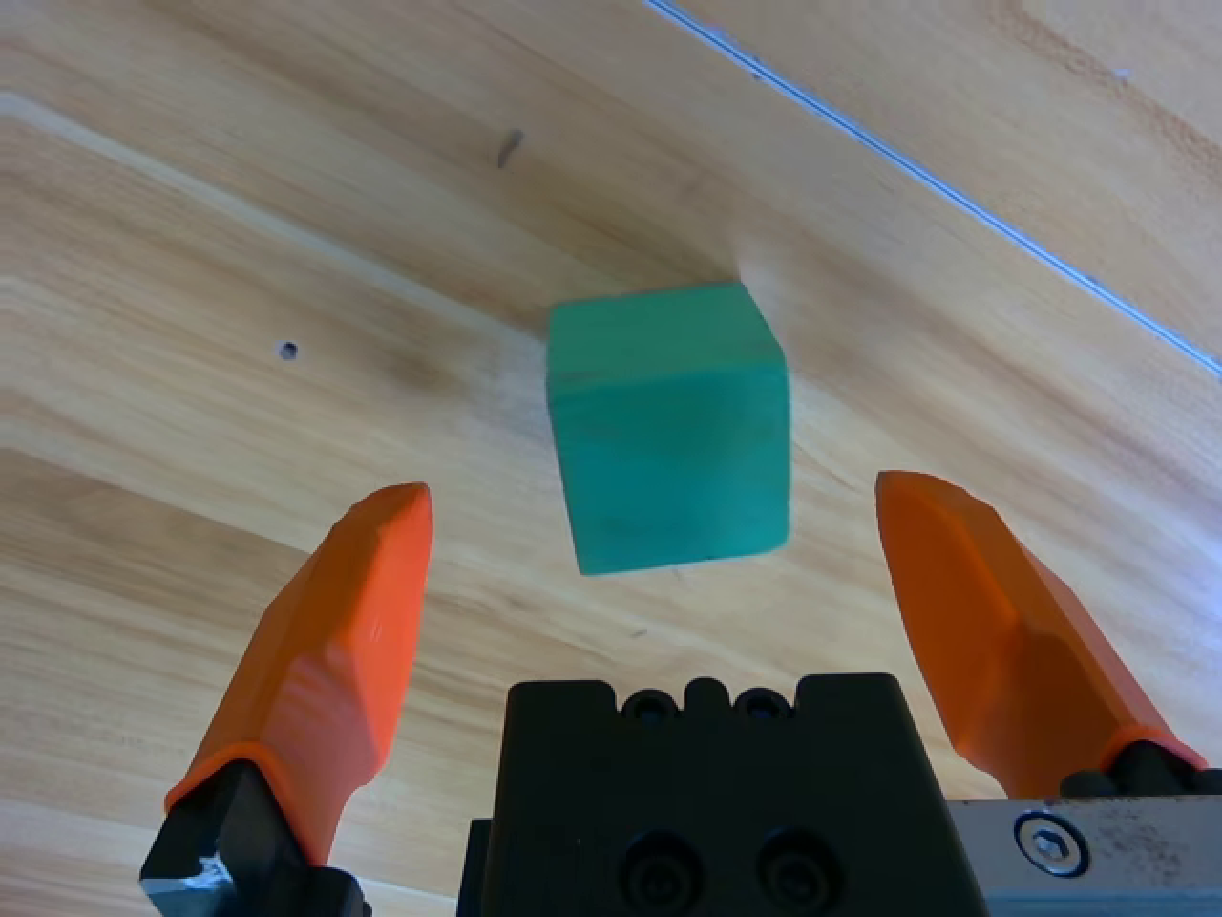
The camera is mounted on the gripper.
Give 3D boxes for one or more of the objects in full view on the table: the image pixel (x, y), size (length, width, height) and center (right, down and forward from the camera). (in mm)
- green cube: [669, 409], [40, 39, 41], [10, -8, 148] mm

